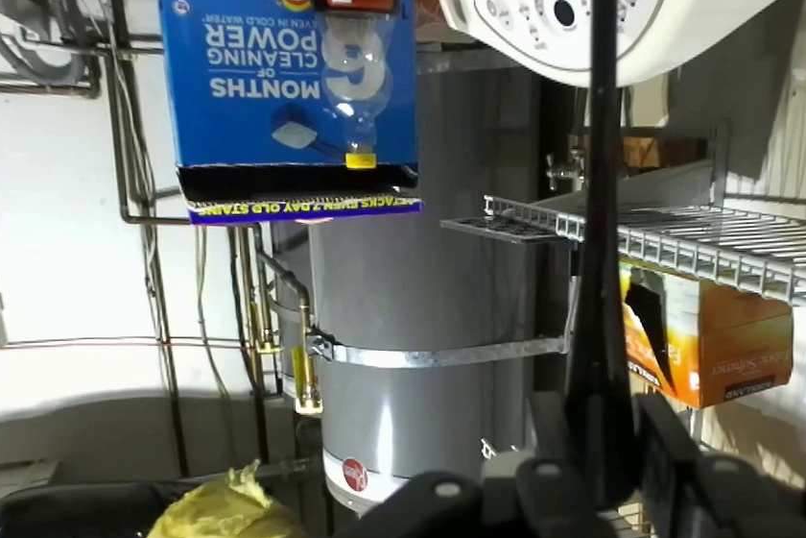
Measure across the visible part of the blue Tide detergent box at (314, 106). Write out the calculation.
Physical size ≈ 28.8 cm
Edges: (173, 111), (414, 103)
Size in the image = √((414 − 173)² + (111 − 103)²) = 241 px
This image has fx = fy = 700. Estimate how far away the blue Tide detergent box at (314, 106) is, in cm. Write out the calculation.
Depth = focal length × physical size / size in the image = 700 × 28.8 / 241 = 83.7 cm
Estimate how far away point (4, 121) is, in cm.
209.6
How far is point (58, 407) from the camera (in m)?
2.328
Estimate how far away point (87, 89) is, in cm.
212.7
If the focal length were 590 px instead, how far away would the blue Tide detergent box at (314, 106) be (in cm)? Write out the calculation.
Depth = focal length × physical size / size in the image = 590 × 28.8 / 241 = 70.5 cm
